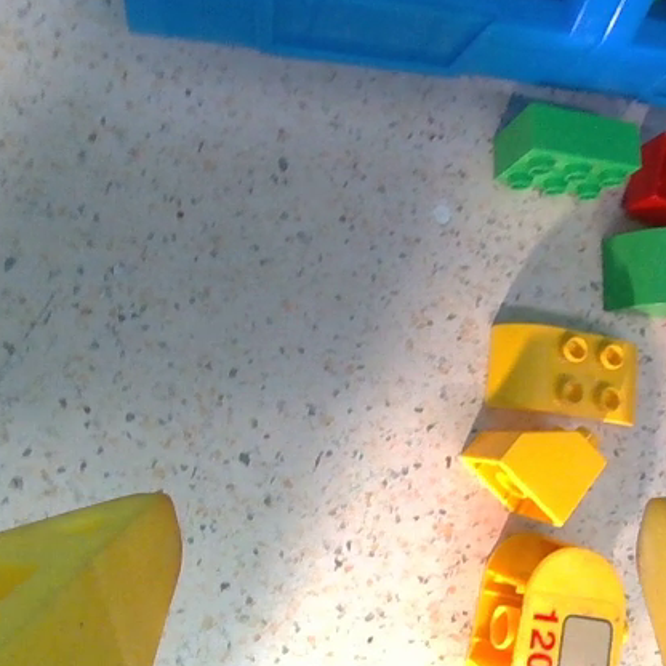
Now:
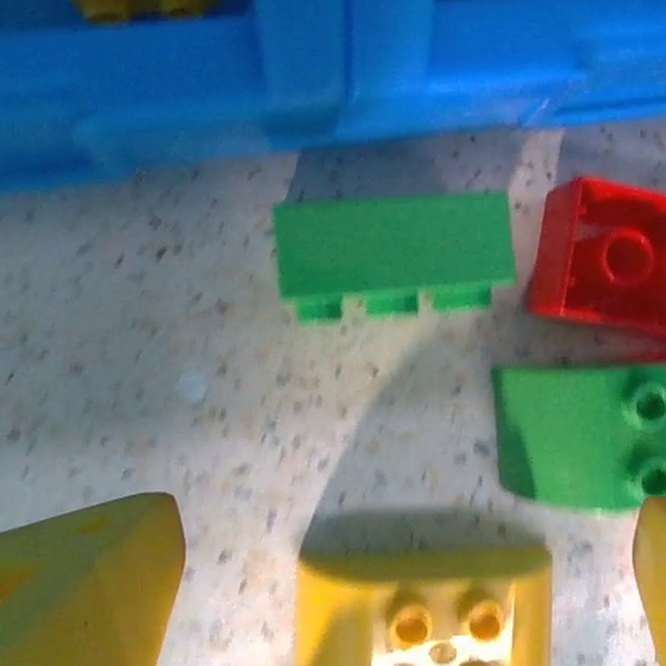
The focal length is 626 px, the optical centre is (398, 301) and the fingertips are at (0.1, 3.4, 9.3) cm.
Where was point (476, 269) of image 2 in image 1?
[622, 156]
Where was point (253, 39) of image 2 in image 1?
[566, 10]
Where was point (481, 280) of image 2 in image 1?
[624, 162]
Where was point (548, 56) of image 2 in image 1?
out of view
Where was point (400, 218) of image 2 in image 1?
[586, 123]
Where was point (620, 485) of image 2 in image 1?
out of view
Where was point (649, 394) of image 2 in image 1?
out of view
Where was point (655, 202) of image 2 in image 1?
out of view
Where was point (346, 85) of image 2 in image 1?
[599, 39]
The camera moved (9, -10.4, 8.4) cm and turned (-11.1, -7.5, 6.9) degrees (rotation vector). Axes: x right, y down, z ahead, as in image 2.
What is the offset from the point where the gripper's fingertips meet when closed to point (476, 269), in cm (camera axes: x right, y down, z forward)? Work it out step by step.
Same point in image 1: (622, 156)
Lens distortion: small
Without the rotation = (622, 156) rotated by (11.1, 7.5, -6.9) degrees = (711, -28)
Shift in y = -28 − 269 = -297 px
Pixels from centre = -28 − 301 = -329 px
Depth = (focal length × move down − pixels from centre × move ahead) ÷ shift = (626 × (-10.4) − (-329) × 8.4) ÷ (-297) = (-6510.4 − (-2763.6)) ÷ (-297) = -3746.8 ÷ (-297) = 12.6 cm
Right of the camera = (x − centre x) × depth ÷ focal length = (476 − 398) × 12.6 ÷ 626 = 1.6 cm
Down from the camera = (y − centre y) × depth ÷ focal length = (269 − 301) × 12.6 ÷ 626 = -0.6 cm
Offset = (right, down, depth) − fingertips = (1.6, -0.6, 12.6) − (0.1, 3.4, 9.3) = (1.5, -4.0, 3.3) cm
Would the fingertips close on that exact spot? no
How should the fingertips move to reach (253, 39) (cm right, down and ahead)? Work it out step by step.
Same point in image 1: (566, 10)
Lens distortion: small
Without the rotation = (566, 10) rotated by (11.1, 7.5, -6.9) degrees = (634, -201)
Shift in x = 634 − 253 = 381 px
Pixels from centre = 634 − 398 = 236 px
Depth = (focal length × move right − pixels from centre × move ahead) ÷ shift = (626 × 9 − 236 × 8.4) ÷ 381 = (5634 − 1982.4) ÷ 381 = 3651.6 ÷ 381 = 9.6 cm
Right of the camera = (x − centre x) × depth ÷ focal length = (253 − 398) × 9.6 ÷ 626 = -2.2 cm
Down from the camera = (y − centre y) × depth ÷ focal length = (39 − 301) × 9.6 ÷ 626 = -4.0 cm
Offset = (right, down, depth) − fingertips = (-2.2, -4.0, 9.6) − (0.1, 3.4, 9.3) = (-2.3, -7.4, 0.3) cm
Would the fingertips close on that exact spot? no
